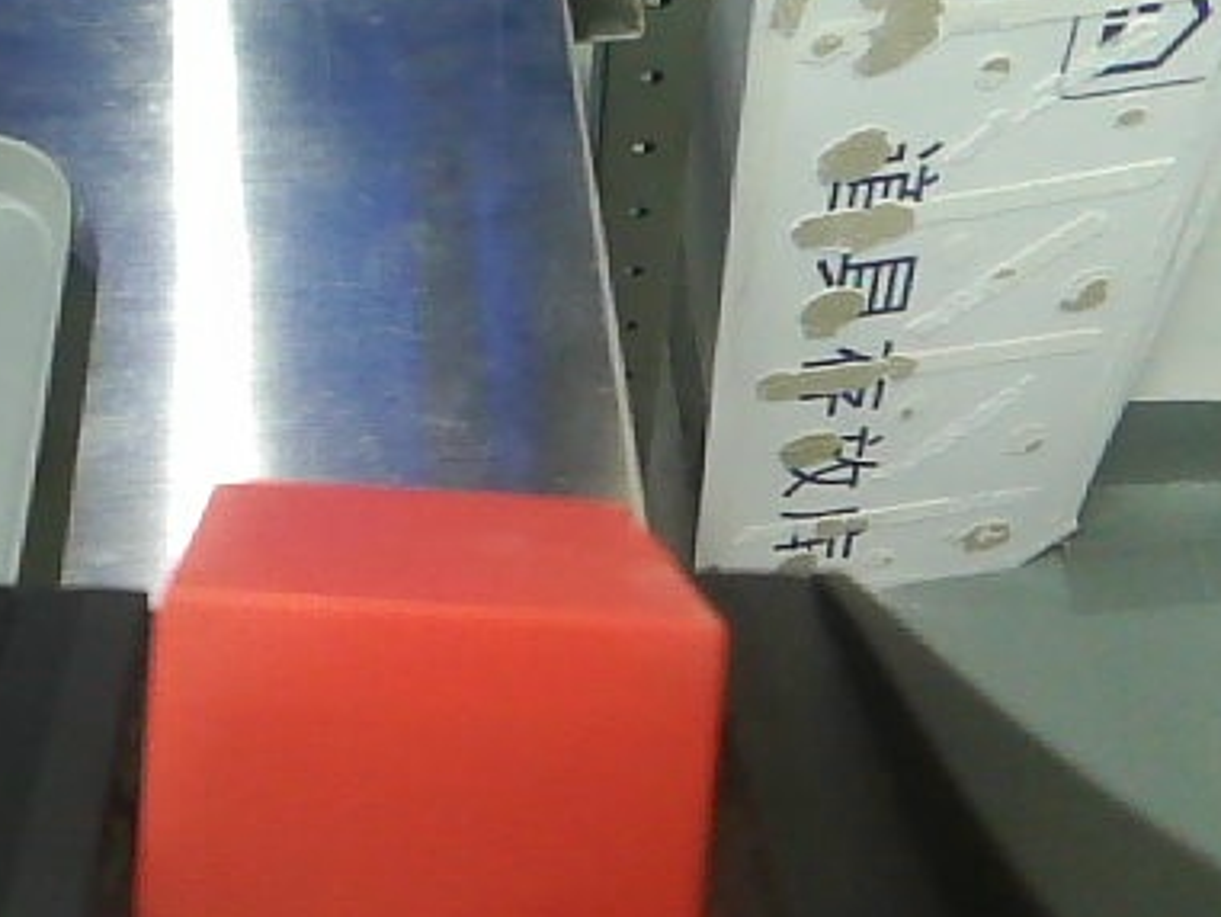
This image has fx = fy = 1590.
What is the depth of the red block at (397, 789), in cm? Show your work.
Actual size ~ 3.1 cm
Edges: (145, 775), (715, 807)
Apparent size = sqrt((715 - 145)**2 + (807 - 775)**2) = 571 px
Distance from the camera = focal length * actual size / apparent size = 1590 * 3.1 / 571 = 8.6 cm
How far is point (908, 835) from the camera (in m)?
0.08
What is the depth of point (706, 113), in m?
0.94
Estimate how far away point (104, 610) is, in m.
0.10
